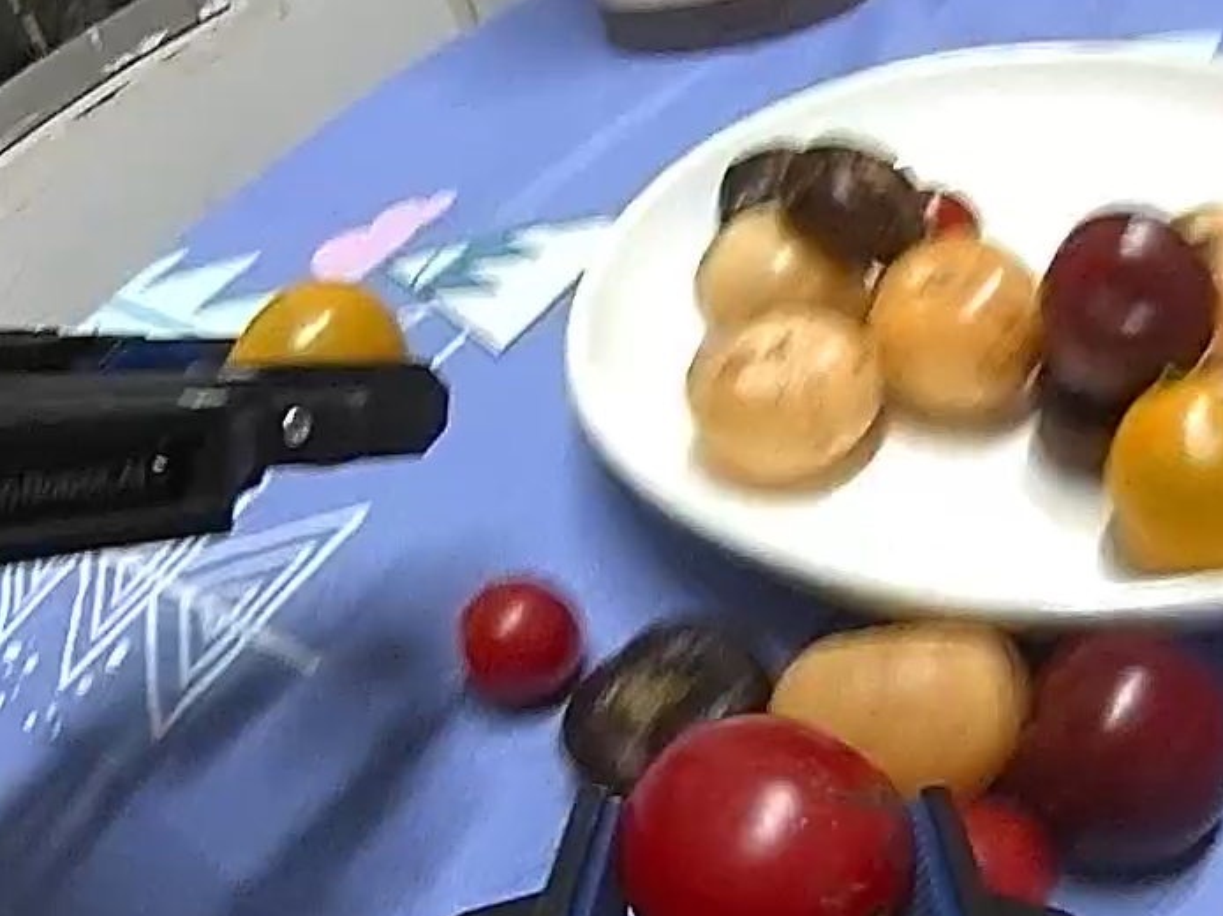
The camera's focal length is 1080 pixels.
If someone at the camera is told to take the leftmost of the two, which do they pick, the dark fruit seen at (659, 686) or the tan fruit seen at (906, 701)?
The dark fruit.
On the horizontal interval spanning the centers of the tan fruit seen at (906, 701) and the dark red plum seen at (1137, 738), which end, right or left, is the tan fruit seen at (906, 701) at?
Left.
If this image were split down the middle into two tiles, which tile would hold the dark red plum seen at (1137, 738), right or left?
Right.
